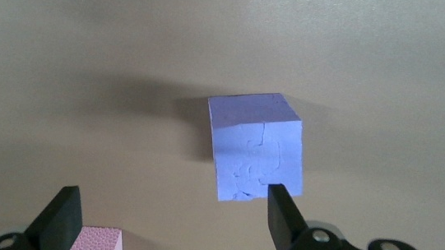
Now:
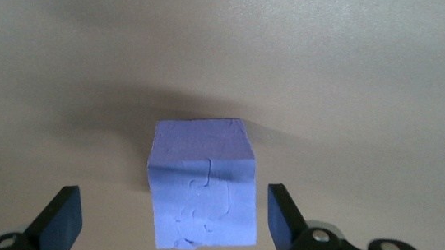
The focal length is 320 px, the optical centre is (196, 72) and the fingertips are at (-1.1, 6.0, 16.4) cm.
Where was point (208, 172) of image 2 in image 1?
[262, 132]
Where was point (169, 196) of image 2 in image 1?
[230, 154]
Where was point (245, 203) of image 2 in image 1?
[293, 159]
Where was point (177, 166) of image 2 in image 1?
[236, 128]
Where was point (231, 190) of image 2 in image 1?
[281, 148]
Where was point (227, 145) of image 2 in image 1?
[275, 111]
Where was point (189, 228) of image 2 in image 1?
[246, 182]
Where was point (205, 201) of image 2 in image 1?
[259, 158]
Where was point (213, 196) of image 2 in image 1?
[266, 153]
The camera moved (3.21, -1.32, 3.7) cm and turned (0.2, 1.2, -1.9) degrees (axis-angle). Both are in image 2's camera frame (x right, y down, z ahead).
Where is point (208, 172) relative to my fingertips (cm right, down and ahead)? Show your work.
In image 1: (262, 132)
Lens distortion: small
Corrected for the turn = (262, 132) rotated by (-0.2, -1.2, 1.9) degrees = (253, 135)
Disparity in x = 253 - 208 = 45 px
Pixels from centre = 253 - 196 = 57 px
Depth = (focal length · move right - pixels from centre · move ahead) / disparity = (320 · 3.21 - 57 · 3.7) / 45 = (1027.2 - 210.9) / 45 = 816.3 / 45 = 18.1 cm
Right of the camera = (x - centre x) · depth / focal length = (208 - 196) · 18.1 / 320 = 0.7 cm
Down from the camera = (y - centre y) · depth / focal length = (172 - 72) · 18.1 / 320 = 5.7 cm
From the fingertips = (right, down, depth) - fingertips = (0.7, 5.7, 18.1) - (-1.1, 6.0, 16.4) = (1.8, -0.3, 1.7) cm
Would the fingertips close on that exact spot? no
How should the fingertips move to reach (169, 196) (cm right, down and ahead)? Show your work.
In image 1: (230, 154)
Lens distortion: small
Corrected for the turn = (230, 154) rotated by (-0.2, -1.2, 1.9) degrees = (221, 156)
Disparity in x = 221 - 169 = 52 px
Pixels from centre = 221 - 196 = 25 px
Depth = (focal length · move right - pixels from centre · move ahead) / disparity = (320 · 3.21 - 25 · 3.7) / 52 = (1027.2 - 92.5) / 52 = 934.7 / 52 = 18.0 cm
Right of the camera = (x - centre x) · depth / focal length = (169 - 196) · 18.0 / 320 = -1.5 cm
Down from the camera = (y - centre y) · depth / focal length = (196 - 72) · 18.0 / 320 = 7.0 cm
From the fingertips = (right, down, depth) - fingertips = (-1.5, 7.0, 18.0) - (-1.1, 6.0, 16.4) = (-0.4, 1.0, 1.6) cm
Would the fingertips close on that exact spot? maybe
